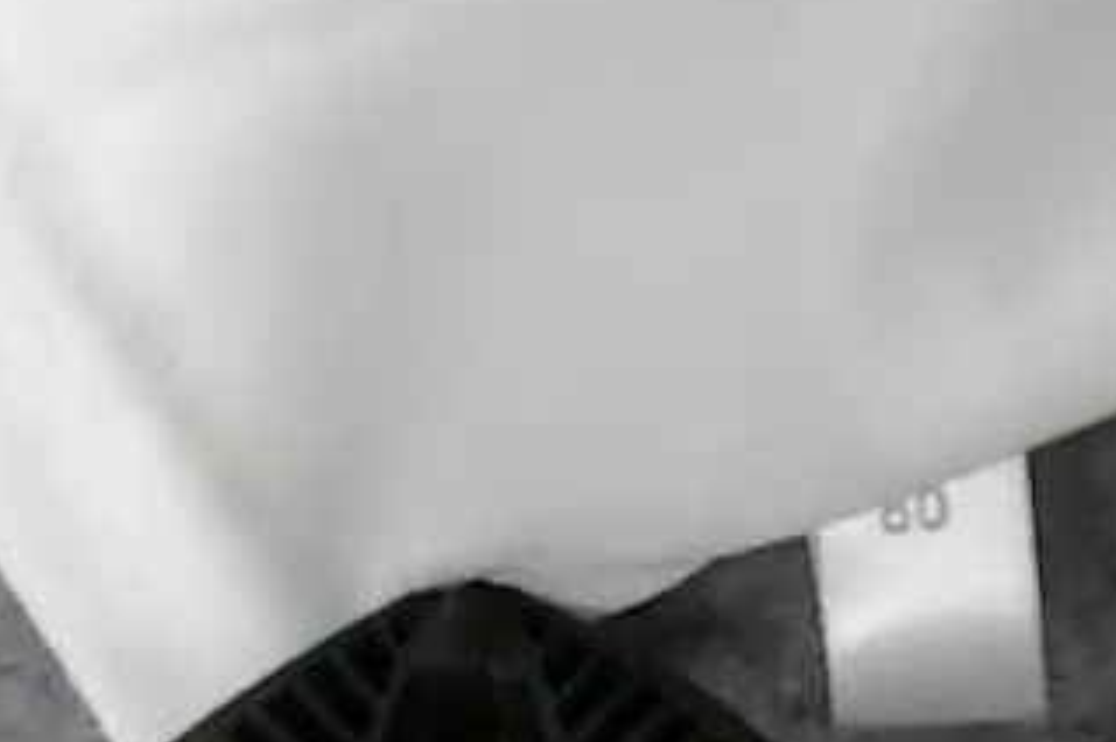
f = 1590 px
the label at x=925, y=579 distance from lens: 5 in
